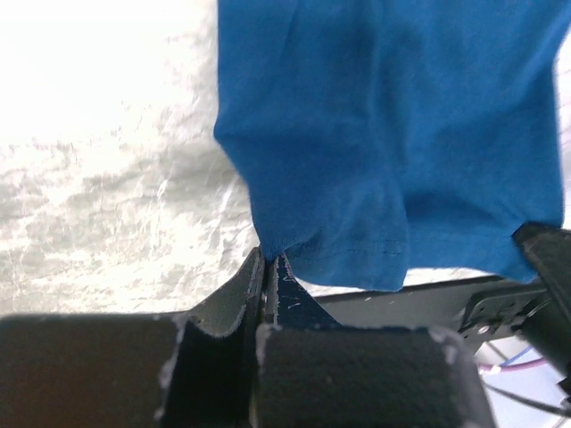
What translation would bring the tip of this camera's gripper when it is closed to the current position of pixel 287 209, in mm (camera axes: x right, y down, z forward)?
(8, -21, 20)

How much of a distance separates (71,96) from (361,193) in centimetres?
15.0

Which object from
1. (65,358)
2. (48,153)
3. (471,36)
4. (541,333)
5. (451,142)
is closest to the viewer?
(65,358)

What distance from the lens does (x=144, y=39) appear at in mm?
155

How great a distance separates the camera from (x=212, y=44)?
0.536ft

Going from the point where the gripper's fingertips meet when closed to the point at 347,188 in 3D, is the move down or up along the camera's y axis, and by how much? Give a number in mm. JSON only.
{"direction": "up", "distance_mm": 33}

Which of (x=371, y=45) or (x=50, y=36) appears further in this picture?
(x=371, y=45)

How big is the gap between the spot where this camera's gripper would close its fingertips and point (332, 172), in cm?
6.5

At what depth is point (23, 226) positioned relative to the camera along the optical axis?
7.22 inches

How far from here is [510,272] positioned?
0.714 ft

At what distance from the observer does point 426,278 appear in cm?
30.4

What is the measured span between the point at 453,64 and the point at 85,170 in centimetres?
21.1

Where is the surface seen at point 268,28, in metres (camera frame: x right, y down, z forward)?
(-0.007, -0.089, 0.164)

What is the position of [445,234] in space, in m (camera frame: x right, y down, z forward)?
(0.099, 0.011, 0.214)

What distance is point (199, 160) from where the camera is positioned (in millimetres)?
191

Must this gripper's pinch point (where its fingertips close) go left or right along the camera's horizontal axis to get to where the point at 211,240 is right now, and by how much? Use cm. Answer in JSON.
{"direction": "left", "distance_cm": 4.0}

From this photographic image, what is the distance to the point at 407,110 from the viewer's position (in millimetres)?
203

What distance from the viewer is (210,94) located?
0.17m

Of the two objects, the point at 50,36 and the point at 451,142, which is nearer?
the point at 50,36

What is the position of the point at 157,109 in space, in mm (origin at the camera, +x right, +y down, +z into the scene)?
(-63, -53, 172)

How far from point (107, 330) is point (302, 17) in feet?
0.57

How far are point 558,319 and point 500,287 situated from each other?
60 millimetres

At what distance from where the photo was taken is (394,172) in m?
0.21

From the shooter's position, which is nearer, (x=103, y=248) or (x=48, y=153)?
(x=48, y=153)

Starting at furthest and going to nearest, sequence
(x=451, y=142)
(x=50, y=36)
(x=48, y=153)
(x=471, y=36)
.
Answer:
1. (x=451, y=142)
2. (x=471, y=36)
3. (x=48, y=153)
4. (x=50, y=36)

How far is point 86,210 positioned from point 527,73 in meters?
0.27

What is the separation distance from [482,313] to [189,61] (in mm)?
344
